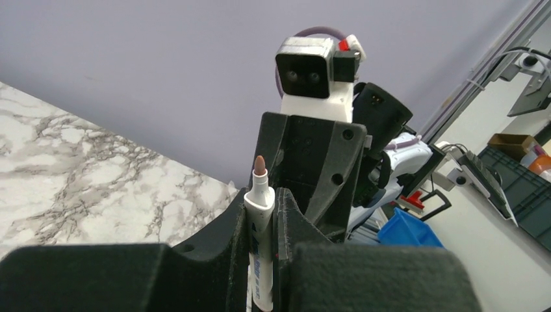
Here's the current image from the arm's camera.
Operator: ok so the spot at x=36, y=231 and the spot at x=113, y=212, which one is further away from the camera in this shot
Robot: The spot at x=113, y=212.
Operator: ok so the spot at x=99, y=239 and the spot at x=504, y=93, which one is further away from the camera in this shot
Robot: The spot at x=504, y=93.
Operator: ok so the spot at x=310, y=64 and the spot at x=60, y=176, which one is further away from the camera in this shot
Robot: The spot at x=60, y=176.
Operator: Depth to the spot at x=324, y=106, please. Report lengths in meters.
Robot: Around 0.215 m.
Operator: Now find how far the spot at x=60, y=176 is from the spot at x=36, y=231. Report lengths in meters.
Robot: The distance is about 0.122 m.
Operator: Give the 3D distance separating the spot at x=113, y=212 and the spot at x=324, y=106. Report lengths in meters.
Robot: About 0.435 m, straight-line.
